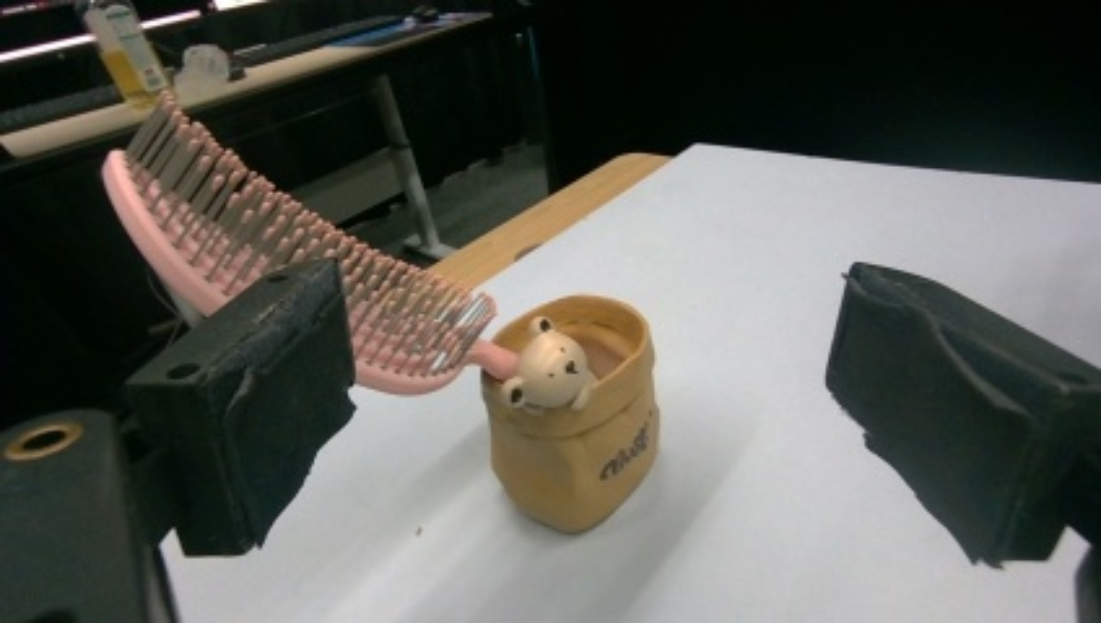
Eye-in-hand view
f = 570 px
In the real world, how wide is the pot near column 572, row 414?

That'd be about 7.6 centimeters.

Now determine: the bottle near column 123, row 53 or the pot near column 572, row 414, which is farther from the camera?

The bottle is farther.

